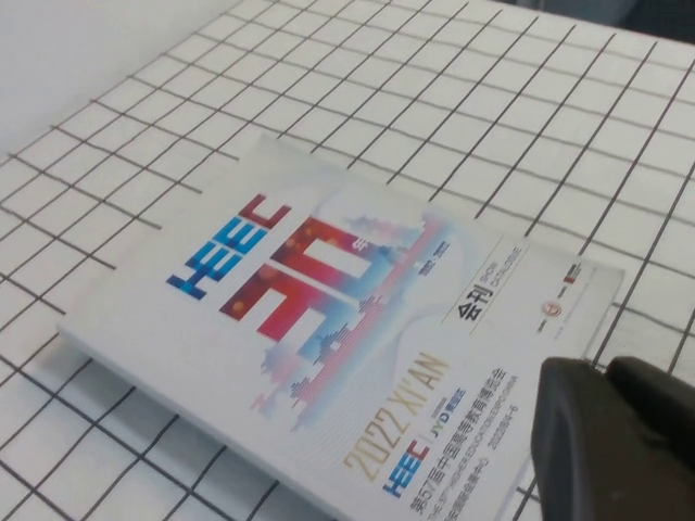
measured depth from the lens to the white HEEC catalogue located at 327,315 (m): 0.404
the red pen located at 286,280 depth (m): not in view
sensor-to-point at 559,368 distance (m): 0.109
